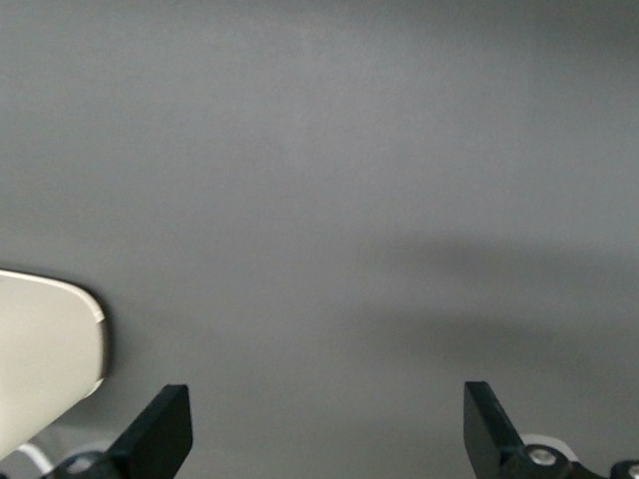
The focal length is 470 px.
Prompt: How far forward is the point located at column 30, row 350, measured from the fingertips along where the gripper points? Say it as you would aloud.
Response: two hundred thirty-four millimetres

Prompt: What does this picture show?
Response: It shows a plain grey surface with a rounded, cream-white object partly in view at the left and two black gripper fingers at the bottom.

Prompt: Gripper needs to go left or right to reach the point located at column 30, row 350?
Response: left

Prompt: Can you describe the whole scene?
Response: Most of the view is a smooth, empty grey surface with soft, darker shadows on the right side. A pale object with a rounded corner comes in from the left edge, with a bit of something white and curved below it. The two black fingers of the gripper reach in from the bottom corners, spread apart with nothing between them.

